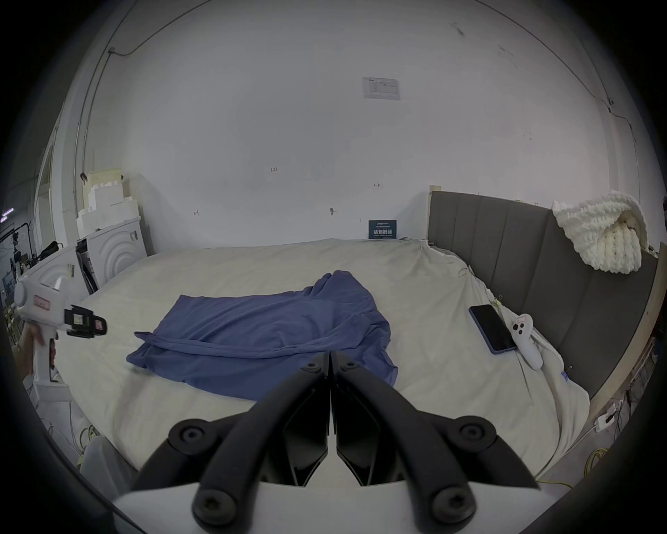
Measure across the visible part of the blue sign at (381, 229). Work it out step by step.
True size ≈ 17.7 cm
Opposite edges: (368, 229), (396, 229)
Size in pixels = 396 − 368 = 28 px
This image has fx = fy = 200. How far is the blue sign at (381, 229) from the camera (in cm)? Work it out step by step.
Depth = focal length × true size / size in pixels = 200 × 17.7 / 28 = 126.4 cm
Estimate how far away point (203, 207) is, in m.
1.152
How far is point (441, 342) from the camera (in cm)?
36.8
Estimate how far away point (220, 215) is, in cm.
117.4
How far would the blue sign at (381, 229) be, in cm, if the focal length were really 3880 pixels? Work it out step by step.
Depth = focal length × true size / size in pixels = 3880 × 17.7 / 28 = 2452.7 cm
